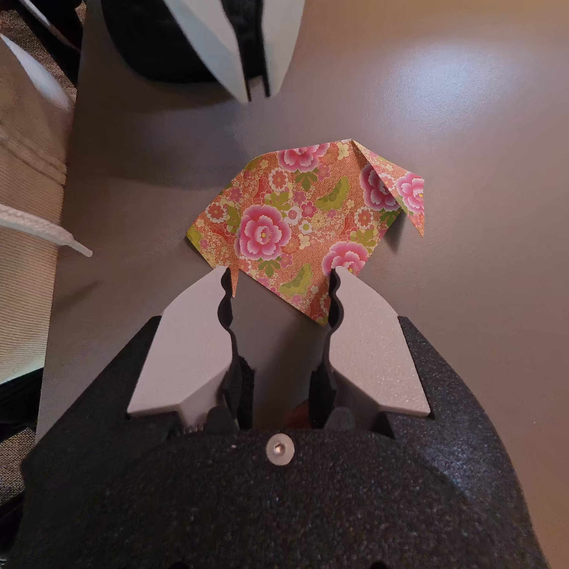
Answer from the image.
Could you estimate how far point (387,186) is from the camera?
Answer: 14.0 cm
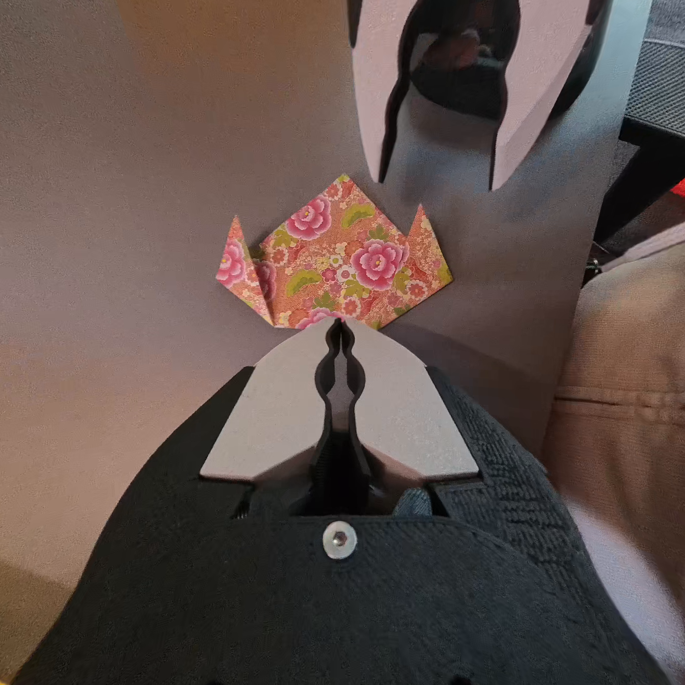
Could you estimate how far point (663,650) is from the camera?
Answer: 13.1 cm
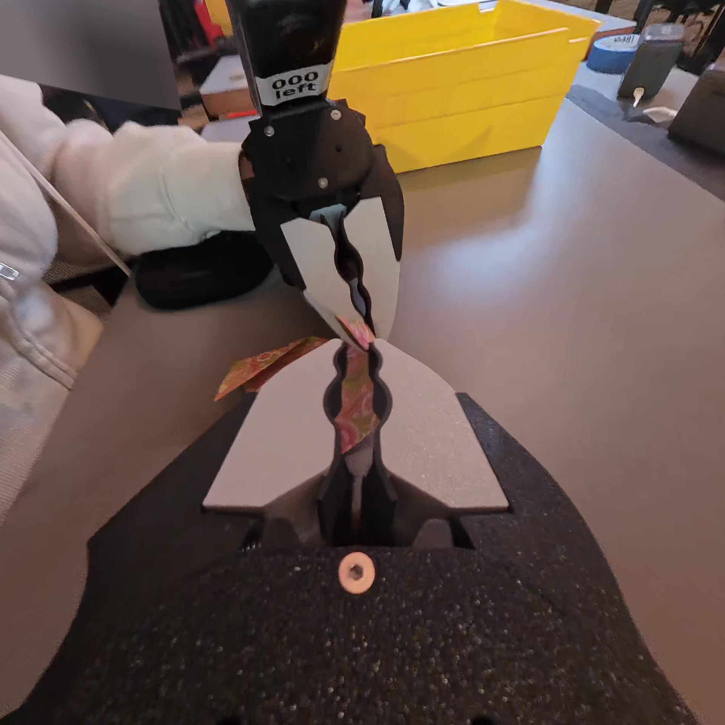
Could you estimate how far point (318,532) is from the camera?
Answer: 15.7 cm
